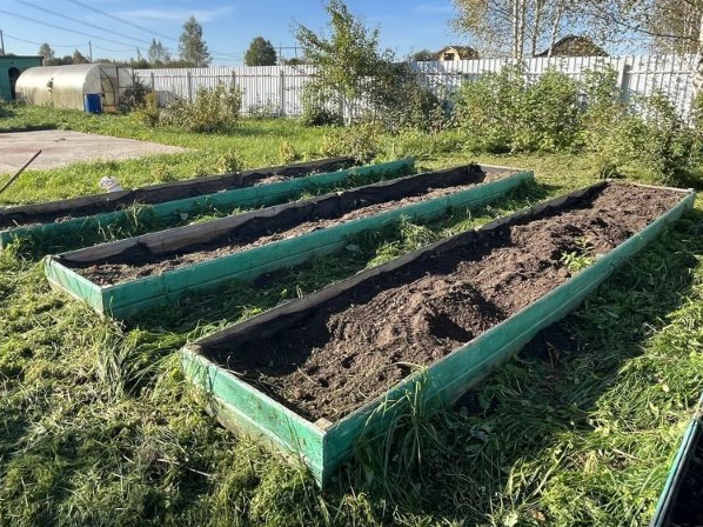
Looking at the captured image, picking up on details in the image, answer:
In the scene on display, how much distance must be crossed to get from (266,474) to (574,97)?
33.7 ft

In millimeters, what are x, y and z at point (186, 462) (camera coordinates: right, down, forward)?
(-714, 832, 2178)

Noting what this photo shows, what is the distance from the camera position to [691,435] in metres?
2.19

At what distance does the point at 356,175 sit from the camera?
6937 millimetres

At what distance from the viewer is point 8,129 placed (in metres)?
14.4

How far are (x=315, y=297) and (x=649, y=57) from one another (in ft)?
34.9

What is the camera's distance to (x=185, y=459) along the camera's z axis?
2.19 m

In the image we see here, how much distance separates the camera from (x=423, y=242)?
183 inches

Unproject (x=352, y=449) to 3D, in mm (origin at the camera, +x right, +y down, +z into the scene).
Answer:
(-17, 716, 2094)

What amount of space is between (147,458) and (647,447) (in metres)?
2.08

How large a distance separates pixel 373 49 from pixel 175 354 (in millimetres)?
11667

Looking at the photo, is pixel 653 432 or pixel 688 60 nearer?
pixel 653 432

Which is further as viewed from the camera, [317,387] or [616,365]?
[616,365]

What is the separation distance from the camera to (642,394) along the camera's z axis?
2744 millimetres

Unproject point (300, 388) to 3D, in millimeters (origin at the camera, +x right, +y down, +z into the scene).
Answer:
(-263, 583, 2486)

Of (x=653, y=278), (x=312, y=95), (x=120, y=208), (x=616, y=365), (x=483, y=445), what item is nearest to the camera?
(x=483, y=445)

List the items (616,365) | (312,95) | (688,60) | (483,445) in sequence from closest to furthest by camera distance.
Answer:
(483,445) → (616,365) → (688,60) → (312,95)

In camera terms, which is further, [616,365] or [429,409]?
[616,365]

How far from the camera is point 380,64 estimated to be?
1288 cm

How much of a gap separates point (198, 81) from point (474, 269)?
1706 cm

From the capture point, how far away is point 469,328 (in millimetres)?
3077

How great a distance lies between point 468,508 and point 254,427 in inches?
35.2

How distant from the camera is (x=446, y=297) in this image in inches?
128
